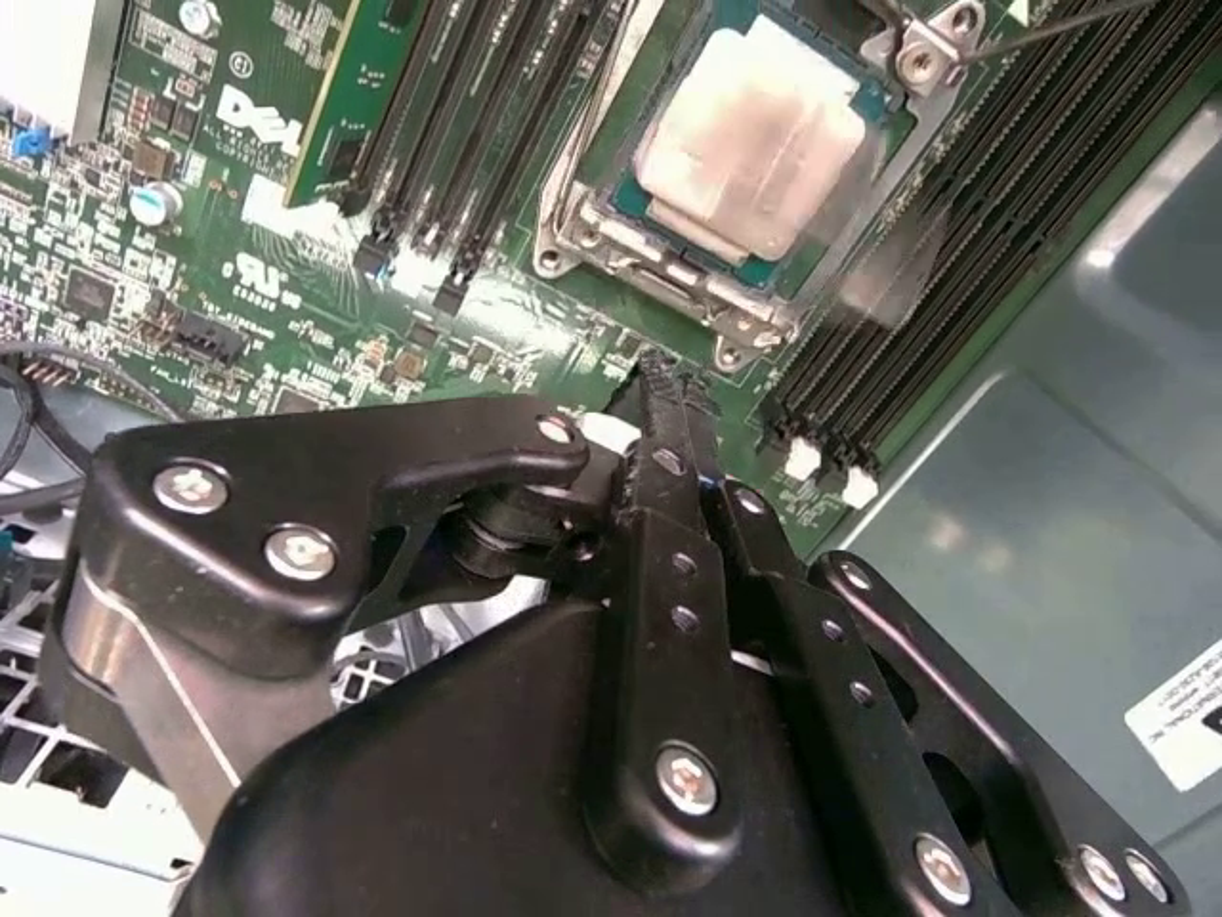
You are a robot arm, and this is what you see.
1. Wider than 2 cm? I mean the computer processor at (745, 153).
Yes.
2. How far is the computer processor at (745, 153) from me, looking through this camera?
17.5 cm.
